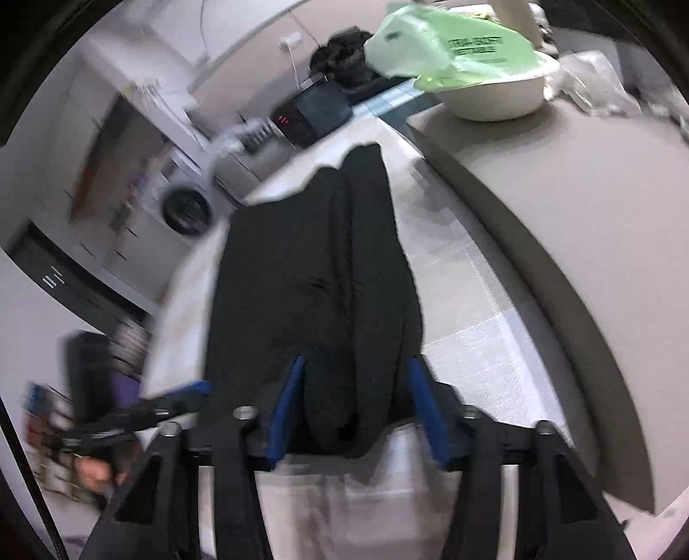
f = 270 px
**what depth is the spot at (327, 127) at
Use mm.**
about 842 mm

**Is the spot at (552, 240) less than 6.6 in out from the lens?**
yes

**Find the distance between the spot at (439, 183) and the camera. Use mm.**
about 229 mm

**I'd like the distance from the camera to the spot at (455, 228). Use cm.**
about 18.9 cm

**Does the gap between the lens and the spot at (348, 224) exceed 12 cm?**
yes

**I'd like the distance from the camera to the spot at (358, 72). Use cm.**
about 90.0 cm

